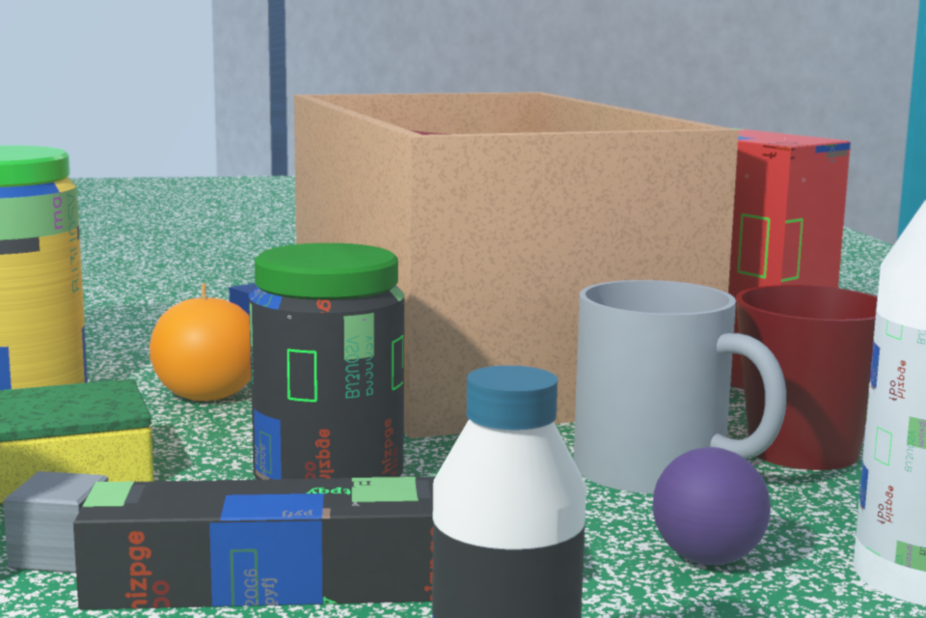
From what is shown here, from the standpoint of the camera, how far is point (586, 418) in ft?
2.21

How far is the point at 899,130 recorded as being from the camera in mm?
4090

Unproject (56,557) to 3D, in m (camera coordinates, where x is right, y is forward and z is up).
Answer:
(-0.174, 0.559, -0.107)

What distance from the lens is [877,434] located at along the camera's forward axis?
0.55 metres

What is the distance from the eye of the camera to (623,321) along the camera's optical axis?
0.65m

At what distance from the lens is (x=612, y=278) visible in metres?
0.76

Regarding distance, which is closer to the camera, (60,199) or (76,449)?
(76,449)

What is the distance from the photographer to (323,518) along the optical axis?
1.728ft

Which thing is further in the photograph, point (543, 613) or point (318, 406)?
point (318, 406)

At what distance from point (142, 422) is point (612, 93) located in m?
4.25

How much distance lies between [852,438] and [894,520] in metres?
0.15

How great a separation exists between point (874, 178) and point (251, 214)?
3133 mm

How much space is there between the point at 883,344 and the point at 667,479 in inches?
4.25

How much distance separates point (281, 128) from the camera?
9.200ft

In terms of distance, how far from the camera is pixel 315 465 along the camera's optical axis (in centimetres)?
63.1

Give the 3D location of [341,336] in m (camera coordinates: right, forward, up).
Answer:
(-0.057, 0.617, -0.013)

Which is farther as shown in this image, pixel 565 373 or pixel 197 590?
pixel 565 373
